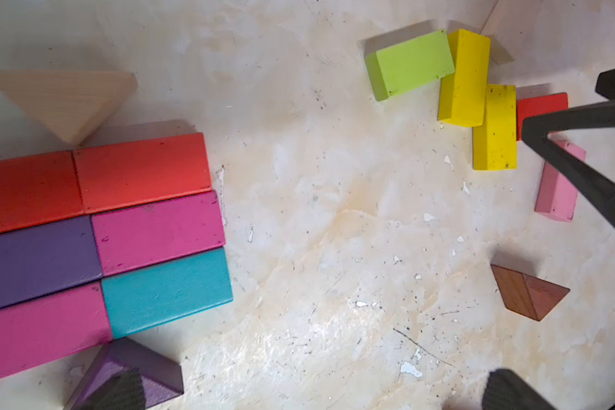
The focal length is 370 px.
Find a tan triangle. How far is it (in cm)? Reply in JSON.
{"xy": [66, 100], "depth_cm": 15.3}
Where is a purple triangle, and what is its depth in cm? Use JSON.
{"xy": [154, 371], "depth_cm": 17.8}
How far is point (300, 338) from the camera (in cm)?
23.2
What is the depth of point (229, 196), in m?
0.21
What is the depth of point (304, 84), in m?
0.23
